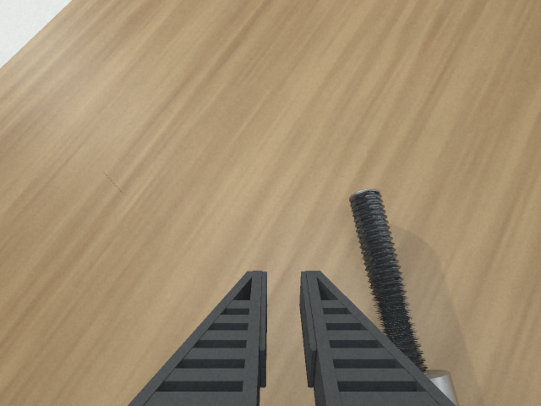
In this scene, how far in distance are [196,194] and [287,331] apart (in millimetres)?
68

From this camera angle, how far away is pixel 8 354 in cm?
12.7

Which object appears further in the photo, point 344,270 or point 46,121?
point 46,121

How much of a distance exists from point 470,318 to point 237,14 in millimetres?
182

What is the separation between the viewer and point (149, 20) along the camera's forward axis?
0.188 metres

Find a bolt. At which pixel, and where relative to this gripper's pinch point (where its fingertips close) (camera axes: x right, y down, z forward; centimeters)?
(390, 283), offset (3.6, 0.4, 2.1)

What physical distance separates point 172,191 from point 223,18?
106mm

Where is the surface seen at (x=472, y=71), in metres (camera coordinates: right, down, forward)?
(0.093, -0.061, 0.151)

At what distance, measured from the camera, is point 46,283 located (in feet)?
0.445

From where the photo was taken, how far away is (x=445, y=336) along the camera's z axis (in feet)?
0.370

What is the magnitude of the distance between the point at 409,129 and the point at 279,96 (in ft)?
0.202

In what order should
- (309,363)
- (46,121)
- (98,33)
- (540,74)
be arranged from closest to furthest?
(309,363) → (540,74) → (46,121) → (98,33)

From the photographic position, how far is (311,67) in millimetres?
163

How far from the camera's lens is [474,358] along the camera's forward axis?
109 millimetres

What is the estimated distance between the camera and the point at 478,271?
0.391 feet

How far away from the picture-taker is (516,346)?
0.359 ft

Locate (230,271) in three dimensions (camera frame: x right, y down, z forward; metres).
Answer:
(-0.016, 0.027, 0.129)

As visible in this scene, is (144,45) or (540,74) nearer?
(540,74)
